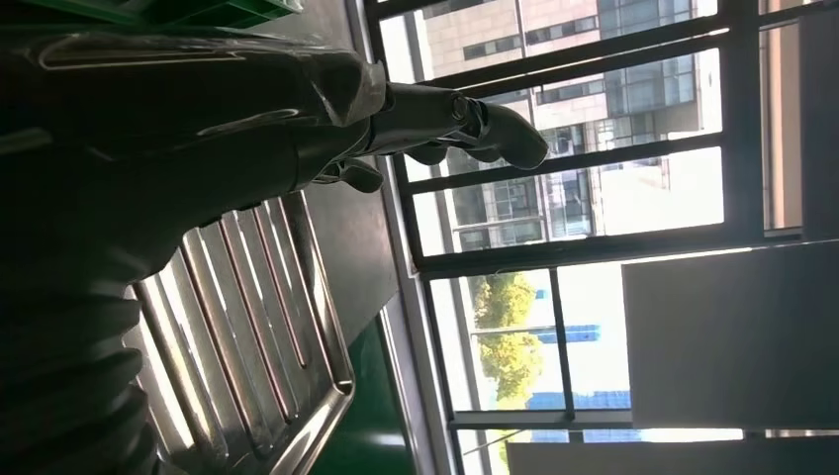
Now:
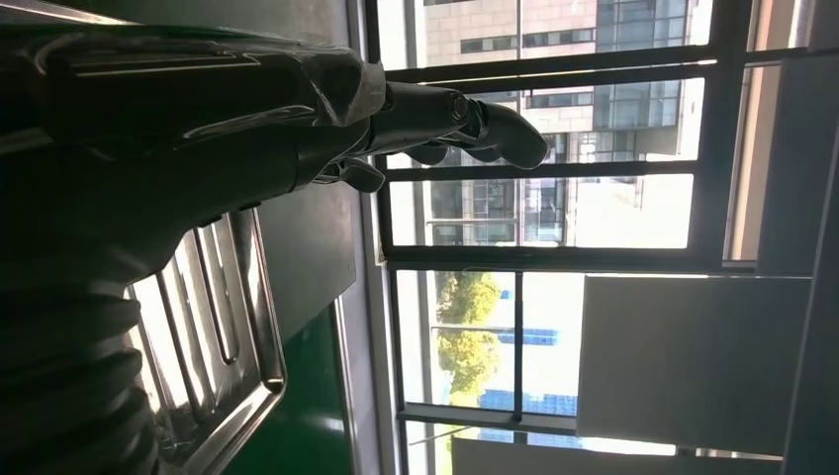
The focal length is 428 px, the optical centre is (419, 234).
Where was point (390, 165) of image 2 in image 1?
[411, 178]
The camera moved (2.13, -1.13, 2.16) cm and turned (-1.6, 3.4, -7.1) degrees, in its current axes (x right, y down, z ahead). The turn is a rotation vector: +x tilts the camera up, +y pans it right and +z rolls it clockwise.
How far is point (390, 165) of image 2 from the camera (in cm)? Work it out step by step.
In image 1: (411, 178)
Lens distortion: small
Corrected for the turn = (411, 178) rotated by (1.6, -3.4, 7.1) degrees = (393, 164)
Shift in x = 393 − 390 = 3 px, too small to triangulate
Estimated depth ≈ 338.4 cm
